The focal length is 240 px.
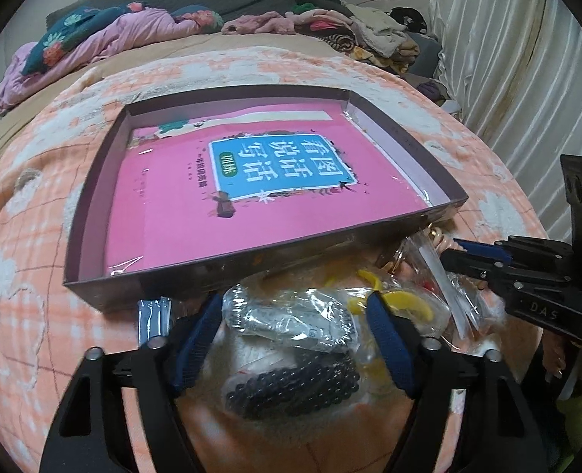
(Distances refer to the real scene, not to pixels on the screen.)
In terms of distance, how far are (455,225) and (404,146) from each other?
10.4 centimetres

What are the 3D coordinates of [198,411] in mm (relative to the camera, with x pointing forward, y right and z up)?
(93, -49, -92)

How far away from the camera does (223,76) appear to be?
36.4 cm

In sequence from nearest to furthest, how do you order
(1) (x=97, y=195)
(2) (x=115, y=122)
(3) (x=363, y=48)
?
(1) (x=97, y=195)
(2) (x=115, y=122)
(3) (x=363, y=48)

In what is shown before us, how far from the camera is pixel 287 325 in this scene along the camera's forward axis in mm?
102

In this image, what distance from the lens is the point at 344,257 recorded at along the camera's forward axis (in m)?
0.16

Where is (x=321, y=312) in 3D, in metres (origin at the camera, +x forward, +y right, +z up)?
(0.109, 0.015, -0.036)

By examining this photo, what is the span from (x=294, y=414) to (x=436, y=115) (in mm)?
591

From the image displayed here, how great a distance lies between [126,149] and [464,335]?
34.2cm

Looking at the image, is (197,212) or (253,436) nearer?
(253,436)

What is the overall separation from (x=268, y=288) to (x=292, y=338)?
0.04 m

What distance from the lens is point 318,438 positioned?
9.3 centimetres

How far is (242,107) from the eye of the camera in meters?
0.26

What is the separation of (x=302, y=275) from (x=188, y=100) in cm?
23.6

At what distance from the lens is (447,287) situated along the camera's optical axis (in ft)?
0.43

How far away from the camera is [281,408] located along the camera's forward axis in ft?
0.28

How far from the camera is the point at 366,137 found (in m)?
0.27

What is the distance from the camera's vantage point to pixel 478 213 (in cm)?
22.2

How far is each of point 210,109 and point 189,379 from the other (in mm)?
276

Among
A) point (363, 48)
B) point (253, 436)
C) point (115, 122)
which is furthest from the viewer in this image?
point (363, 48)

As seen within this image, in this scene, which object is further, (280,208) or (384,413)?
(280,208)

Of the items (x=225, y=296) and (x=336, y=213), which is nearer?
(x=225, y=296)

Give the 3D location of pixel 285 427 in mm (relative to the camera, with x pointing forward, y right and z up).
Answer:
(95, -3, -101)
